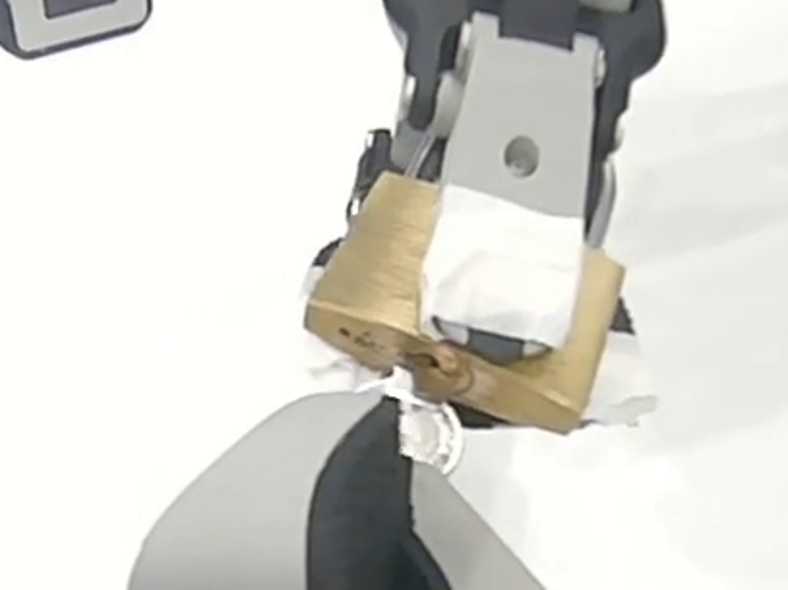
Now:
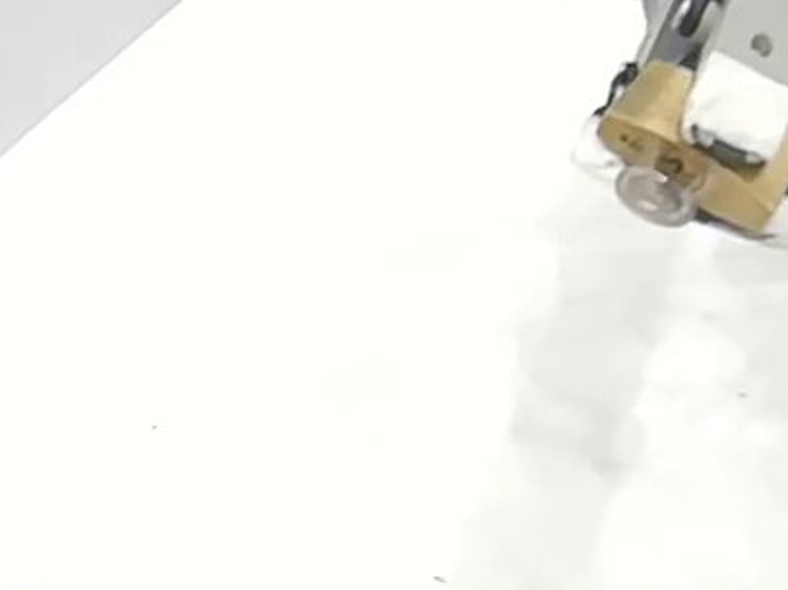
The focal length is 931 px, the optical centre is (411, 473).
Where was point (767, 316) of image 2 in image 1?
[649, 308]
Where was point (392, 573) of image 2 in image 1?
out of view
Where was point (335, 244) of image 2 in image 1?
[137, 307]
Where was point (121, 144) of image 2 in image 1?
out of view
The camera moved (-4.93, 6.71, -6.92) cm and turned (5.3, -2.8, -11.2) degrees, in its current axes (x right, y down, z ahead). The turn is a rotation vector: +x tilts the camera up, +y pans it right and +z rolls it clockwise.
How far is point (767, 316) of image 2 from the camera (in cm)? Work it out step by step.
Same point in image 1: (649, 308)
Lens distortion: small
Without the rotation = (649, 308) rotated by (-5.3, 2.8, 11.2) degrees = (715, 447)
Shift in y = 447 - 316 = 131 px
Pixels from centre = 447 - 473 = -26 px
Depth = (focal length * move down - pixels from centre * move ahead) / shift = (931 * 6.71 - (-26) * (-6.92)) / 131 = (6247.01 - 179.92) / 131 = 6067.09 / 131 = 46.3 cm
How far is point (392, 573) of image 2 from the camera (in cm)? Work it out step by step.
Same point in image 1: out of view, so can't triangulate
Estimated depth ≈ 35.2 cm
